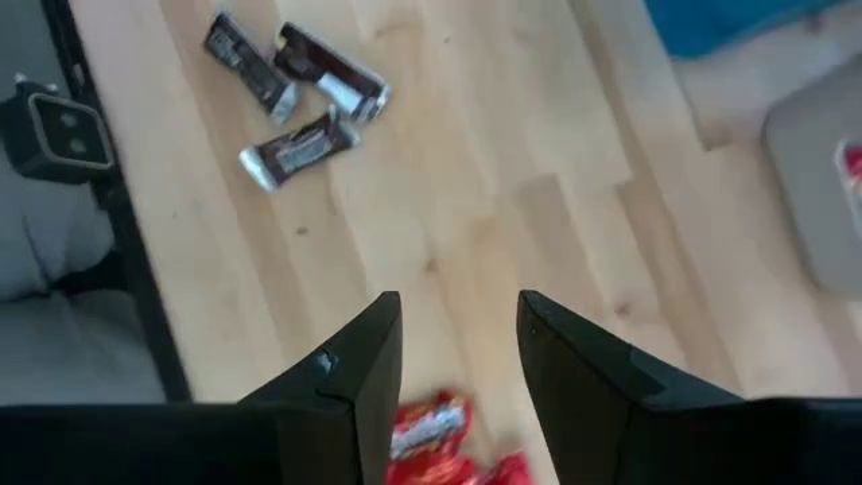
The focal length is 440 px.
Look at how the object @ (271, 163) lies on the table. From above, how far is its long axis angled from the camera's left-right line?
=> Approx. 28 deg
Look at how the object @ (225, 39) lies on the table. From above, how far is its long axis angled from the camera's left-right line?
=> Approx. 46 deg
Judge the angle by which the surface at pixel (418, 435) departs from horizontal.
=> Approx. 15 deg
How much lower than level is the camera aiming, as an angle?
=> Approx. 84 deg
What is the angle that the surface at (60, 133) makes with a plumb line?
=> Approx. 6 deg
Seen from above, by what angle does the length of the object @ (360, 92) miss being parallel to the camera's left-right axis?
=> Approx. 36 deg
